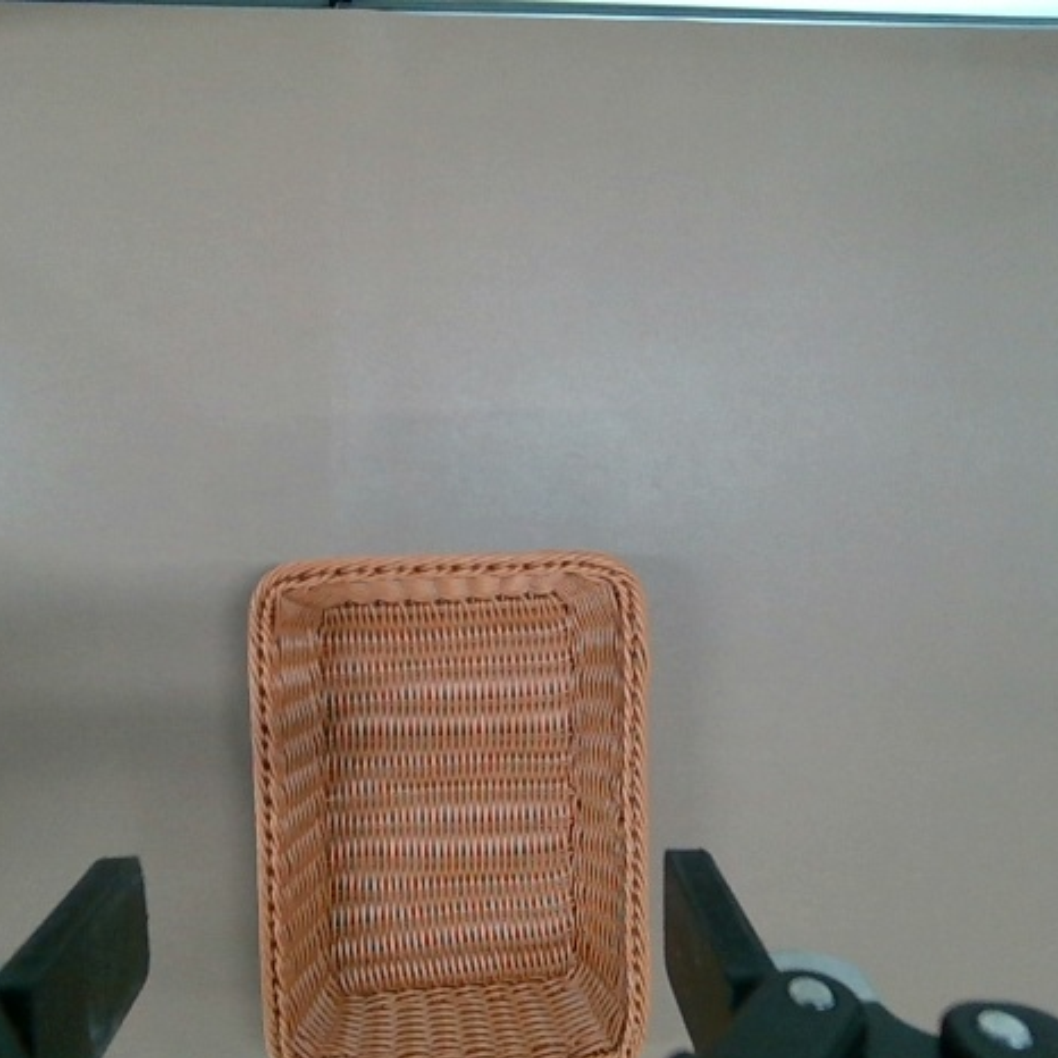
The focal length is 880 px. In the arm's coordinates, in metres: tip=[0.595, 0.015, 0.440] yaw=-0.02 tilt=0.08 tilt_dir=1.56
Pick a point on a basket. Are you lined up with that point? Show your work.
Basket: at (448, 566)
Going straight down, the gripper lands at: (443, 613)
Gap right in the image ≈ 0.005 m
Gap up in the image ≈ 0.035 m
Image right, in the arm's axes = (cos(yaw), sin(yaw)) = (cos(-0.02), sin(-0.02)) = (1.000, -0.020)
Image up, in the arm's axes = (-sin(yaw), cos(yaw)) = (0.020, 1.000)
Move = gap right × image right + gap up × image up = 0.005 × (1.000, -0.020) + 0.035 × (0.020, 1.000) = (0.006, 0.035) m
Target = tip + move = (0.595, 0.015) + (0.006, 0.035) = (0.601, 0.050) m
Distance to move = √(0.006² + 0.035²) = 0.036 m
Lined up (within 0.02 m)? 0.036 ≥ 0.02, so no
